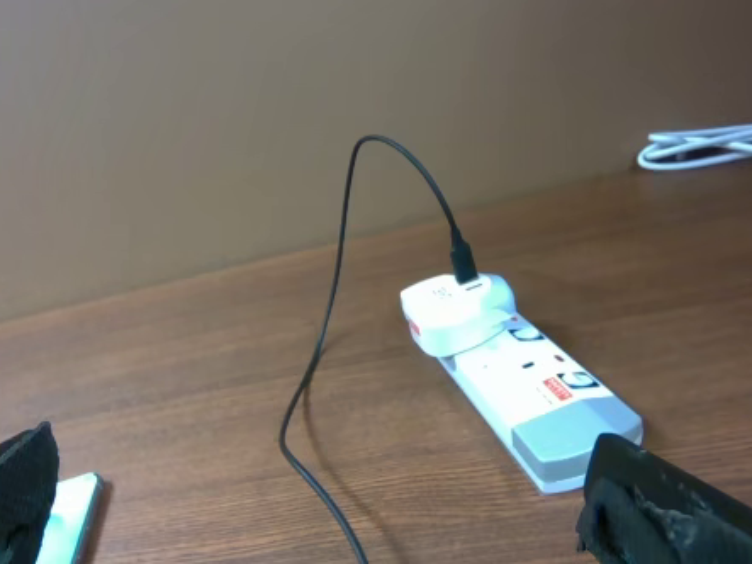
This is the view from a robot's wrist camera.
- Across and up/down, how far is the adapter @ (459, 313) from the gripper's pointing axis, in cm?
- 8.6 cm right; 10.8 cm down
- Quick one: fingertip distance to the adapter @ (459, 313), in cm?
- 27.3 cm
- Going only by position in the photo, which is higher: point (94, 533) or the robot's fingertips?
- the robot's fingertips
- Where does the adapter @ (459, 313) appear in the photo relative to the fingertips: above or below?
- above
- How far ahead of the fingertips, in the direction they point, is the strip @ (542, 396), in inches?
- 7.0 in
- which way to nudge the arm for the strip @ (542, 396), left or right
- right
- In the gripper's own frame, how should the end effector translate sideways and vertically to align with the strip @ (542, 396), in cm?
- 12.3 cm right; 12.9 cm down
